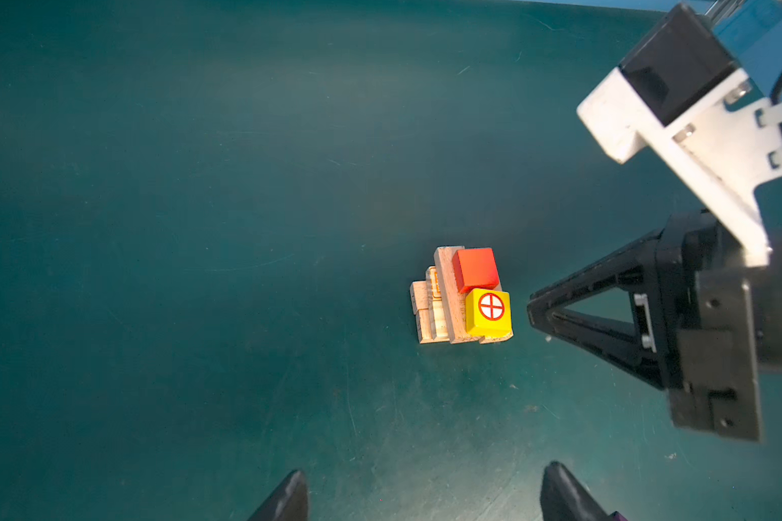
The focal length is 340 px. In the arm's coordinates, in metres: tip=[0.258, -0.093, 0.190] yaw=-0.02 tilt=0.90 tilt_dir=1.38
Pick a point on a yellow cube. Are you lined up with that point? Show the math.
Yellow cube: at (486, 304)
Where the gripper would land if lowered straight down: (369, 459)
Error right in the image ~ 0.075 m
Error up in the image ~ 0.096 m
Image right, in the arm's axes = (cos(yaw), sin(yaw)) = (cos(-0.02), sin(-0.02)) = (1.000, -0.020)
Image up, in the arm's axes = (-sin(yaw), cos(yaw)) = (0.020, 1.000)
Move = error right * image right + error up * image up = 0.075 * (1.000, -0.020) + 0.096 * (0.020, 1.000) = (0.077, 0.095) m
New position = tip + move = (0.258, -0.093) + (0.077, 0.095) = (0.335, 0.002) m
Distance to move = sqrt(0.077**2 + 0.095**2) = 0.122 m
Lined up (within 0.02 m)? 0.122 >= 0.02, so no
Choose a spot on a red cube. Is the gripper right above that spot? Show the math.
Red cube: at (476, 271)
Where the gripper would land if lowered straight down: (369, 459)
Error right in the image ~ 0.071 m
Error up in the image ~ 0.122 m
Image right, in the arm's axes = (cos(yaw), sin(yaw)) = (cos(-0.02), sin(-0.02)) = (1.000, -0.020)
Image up, in the arm's axes = (-sin(yaw), cos(yaw)) = (0.020, 1.000)
Move = error right * image right + error up * image up = 0.071 * (1.000, -0.020) + 0.122 * (0.020, 1.000) = (0.073, 0.121) m
New position = tip + move = (0.258, -0.093) + (0.073, 0.121) = (0.331, 0.028) m
Distance to move = sqrt(0.073**2 + 0.121**2) = 0.141 m
Lined up (within 0.02 m)? 0.141 >= 0.02, so no
